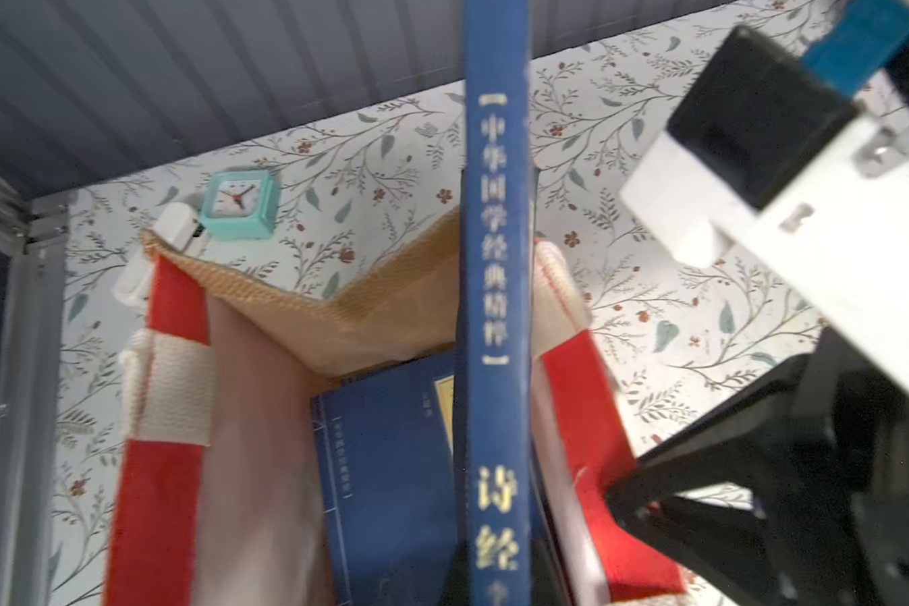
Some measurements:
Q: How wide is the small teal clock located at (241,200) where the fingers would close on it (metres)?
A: 0.072 metres
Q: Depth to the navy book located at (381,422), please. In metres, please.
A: 0.285 metres
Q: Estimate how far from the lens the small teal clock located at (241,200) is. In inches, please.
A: 18.0 inches
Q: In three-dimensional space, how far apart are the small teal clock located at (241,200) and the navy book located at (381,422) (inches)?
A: 11.9 inches
